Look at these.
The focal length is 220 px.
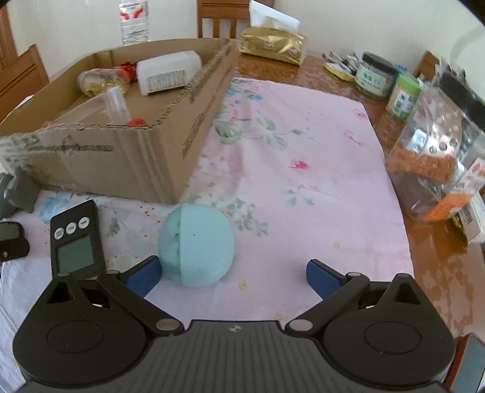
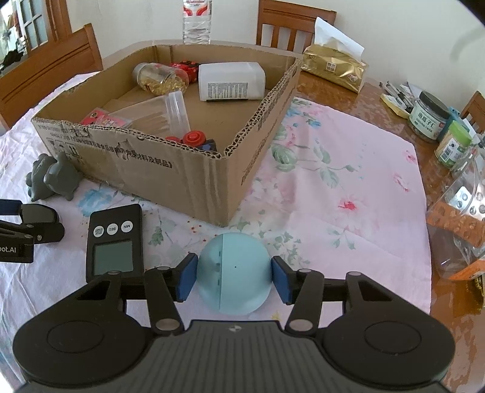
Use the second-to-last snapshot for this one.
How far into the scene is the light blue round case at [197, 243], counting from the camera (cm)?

12.3cm

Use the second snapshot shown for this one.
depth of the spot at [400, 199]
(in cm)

20.5cm

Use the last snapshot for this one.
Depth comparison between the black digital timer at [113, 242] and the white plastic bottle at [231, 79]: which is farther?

the white plastic bottle

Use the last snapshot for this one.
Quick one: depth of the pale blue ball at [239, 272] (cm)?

12.3cm

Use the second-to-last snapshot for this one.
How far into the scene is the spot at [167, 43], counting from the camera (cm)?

25.8cm

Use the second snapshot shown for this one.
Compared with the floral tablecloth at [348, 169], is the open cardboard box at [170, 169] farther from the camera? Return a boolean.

false

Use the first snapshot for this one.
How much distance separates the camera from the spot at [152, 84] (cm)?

23.7cm

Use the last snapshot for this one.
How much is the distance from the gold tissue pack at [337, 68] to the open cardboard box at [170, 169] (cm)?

39.7cm

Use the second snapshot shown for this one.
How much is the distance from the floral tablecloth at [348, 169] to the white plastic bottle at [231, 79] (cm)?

17.3cm

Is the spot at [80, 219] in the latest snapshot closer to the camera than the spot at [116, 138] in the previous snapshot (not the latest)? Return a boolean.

false

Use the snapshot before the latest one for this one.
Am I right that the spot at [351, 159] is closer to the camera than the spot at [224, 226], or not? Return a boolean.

false

